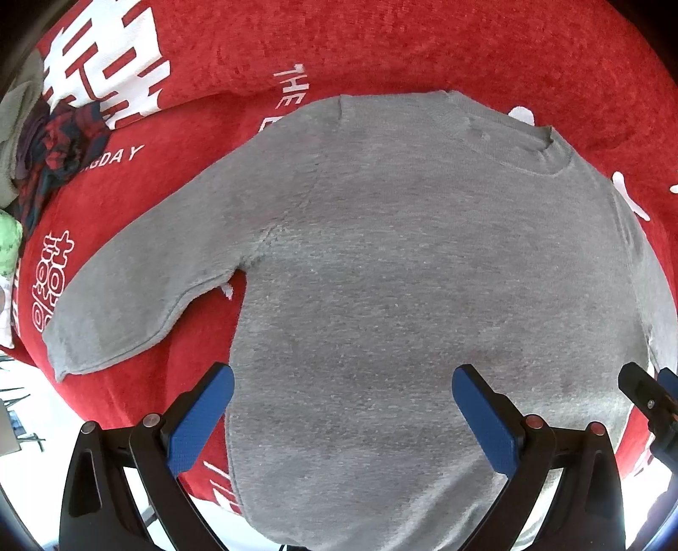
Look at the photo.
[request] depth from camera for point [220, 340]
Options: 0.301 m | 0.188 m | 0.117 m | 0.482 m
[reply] 0.188 m
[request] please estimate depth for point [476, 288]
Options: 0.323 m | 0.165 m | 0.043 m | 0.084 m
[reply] 0.165 m
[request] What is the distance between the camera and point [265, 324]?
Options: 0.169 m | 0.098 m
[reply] 0.169 m
